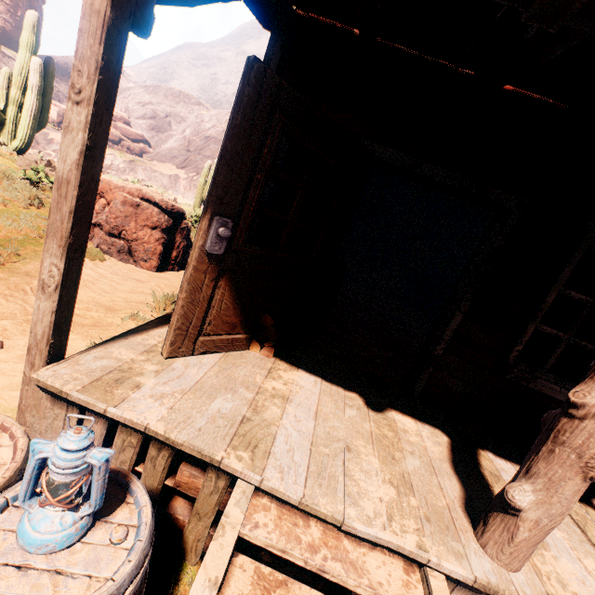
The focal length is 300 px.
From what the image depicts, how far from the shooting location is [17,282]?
421 cm

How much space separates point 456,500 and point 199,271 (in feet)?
8.10

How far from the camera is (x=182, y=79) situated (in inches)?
2756

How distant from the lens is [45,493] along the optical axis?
40.1 inches

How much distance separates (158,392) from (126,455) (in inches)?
15.7

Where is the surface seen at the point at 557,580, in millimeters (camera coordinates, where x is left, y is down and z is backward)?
(-1560, 1700, -1786)

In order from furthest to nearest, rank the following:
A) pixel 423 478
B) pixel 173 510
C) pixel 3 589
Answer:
pixel 423 478 → pixel 173 510 → pixel 3 589

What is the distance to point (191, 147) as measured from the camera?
130 feet

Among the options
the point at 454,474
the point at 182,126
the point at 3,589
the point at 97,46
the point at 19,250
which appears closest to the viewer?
the point at 3,589

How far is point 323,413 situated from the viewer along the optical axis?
250 centimetres

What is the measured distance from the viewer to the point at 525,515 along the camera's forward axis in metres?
1.66

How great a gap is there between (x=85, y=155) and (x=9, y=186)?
759 cm

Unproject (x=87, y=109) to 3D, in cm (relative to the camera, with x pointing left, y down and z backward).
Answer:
(107, -96, -151)

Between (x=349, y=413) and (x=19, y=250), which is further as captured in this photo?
(x=19, y=250)

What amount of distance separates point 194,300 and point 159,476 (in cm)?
119

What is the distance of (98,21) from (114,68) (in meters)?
0.18

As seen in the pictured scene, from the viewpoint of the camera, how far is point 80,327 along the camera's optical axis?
3795 millimetres

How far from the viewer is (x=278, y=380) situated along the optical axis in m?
2.67

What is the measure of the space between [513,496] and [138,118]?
216ft

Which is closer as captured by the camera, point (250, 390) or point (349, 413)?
point (250, 390)

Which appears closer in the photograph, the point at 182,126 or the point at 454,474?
the point at 454,474

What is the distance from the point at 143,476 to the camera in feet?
6.23

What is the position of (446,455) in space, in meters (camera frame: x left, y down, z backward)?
(-1.29, 1.36, -2.58)
